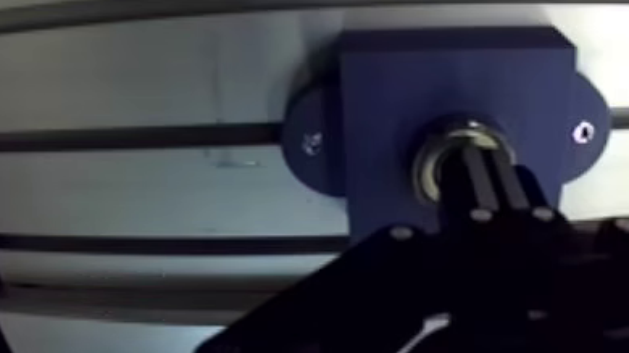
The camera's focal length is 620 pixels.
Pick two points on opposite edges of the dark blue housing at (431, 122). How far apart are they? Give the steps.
Physical size ≈ 11.5 cm
Edge pixels: (282, 146), (602, 96)
Apparent size = √((602 - 282)² + (146 - 96)²) = 324 px
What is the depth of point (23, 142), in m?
0.225
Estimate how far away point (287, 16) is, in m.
0.205
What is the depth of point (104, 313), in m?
0.244
